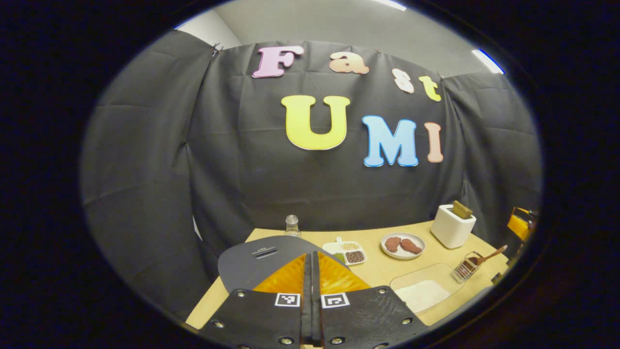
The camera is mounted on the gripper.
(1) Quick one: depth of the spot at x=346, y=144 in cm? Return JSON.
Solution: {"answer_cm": 78.0}
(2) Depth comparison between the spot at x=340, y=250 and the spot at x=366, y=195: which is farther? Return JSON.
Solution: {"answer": "spot at x=366, y=195"}
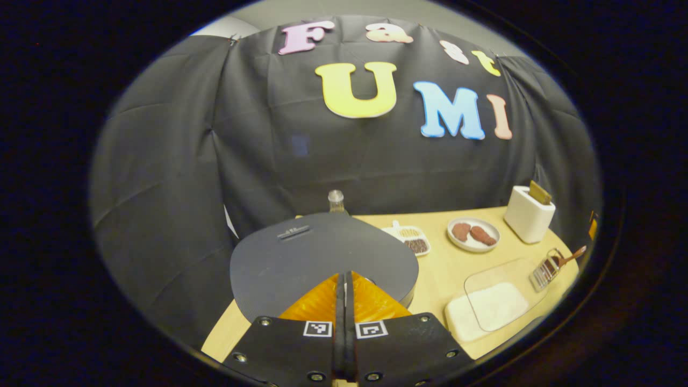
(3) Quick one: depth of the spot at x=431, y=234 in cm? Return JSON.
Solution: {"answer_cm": 54.7}
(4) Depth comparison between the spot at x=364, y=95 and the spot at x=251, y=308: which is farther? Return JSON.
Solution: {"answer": "spot at x=364, y=95"}
